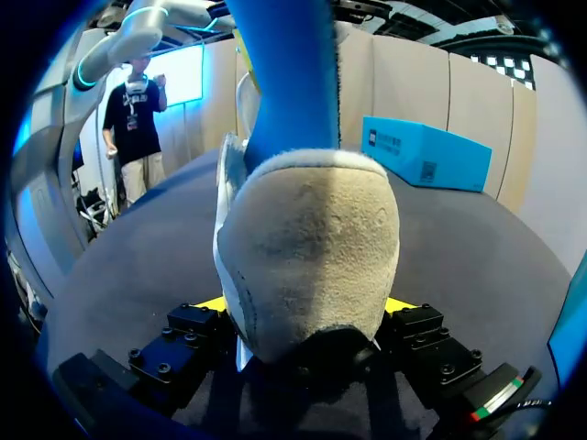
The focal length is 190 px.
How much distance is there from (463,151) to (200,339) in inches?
21.85

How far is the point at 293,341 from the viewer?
0.180ft

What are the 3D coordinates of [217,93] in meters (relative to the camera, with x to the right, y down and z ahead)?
(-0.893, -1.325, 1.459)

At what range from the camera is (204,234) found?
8.64 inches

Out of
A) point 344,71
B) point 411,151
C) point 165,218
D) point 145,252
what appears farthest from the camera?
point 344,71

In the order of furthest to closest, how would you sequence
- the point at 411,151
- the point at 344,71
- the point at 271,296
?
the point at 344,71 → the point at 411,151 → the point at 271,296

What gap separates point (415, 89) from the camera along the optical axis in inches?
50.83

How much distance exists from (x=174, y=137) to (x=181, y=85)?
22.43 inches

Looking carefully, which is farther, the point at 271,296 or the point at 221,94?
the point at 221,94

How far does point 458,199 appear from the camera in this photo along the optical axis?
0.34 m

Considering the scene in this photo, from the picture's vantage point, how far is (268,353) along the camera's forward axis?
0.06 metres

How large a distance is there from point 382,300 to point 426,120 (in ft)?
6.83

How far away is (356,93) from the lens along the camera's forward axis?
55.49 inches

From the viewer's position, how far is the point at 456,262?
174 mm

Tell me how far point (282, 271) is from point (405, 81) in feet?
6.86

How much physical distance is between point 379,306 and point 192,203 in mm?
333

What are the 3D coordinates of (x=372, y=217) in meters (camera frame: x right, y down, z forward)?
(0.018, -0.002, 0.050)

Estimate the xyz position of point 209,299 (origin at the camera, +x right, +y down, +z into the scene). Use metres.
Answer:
(-0.082, 0.062, 0.140)

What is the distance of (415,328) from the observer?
0.06 meters

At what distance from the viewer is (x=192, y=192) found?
0.34 metres

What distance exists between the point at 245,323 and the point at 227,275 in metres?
0.02

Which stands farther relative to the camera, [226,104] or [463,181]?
[226,104]
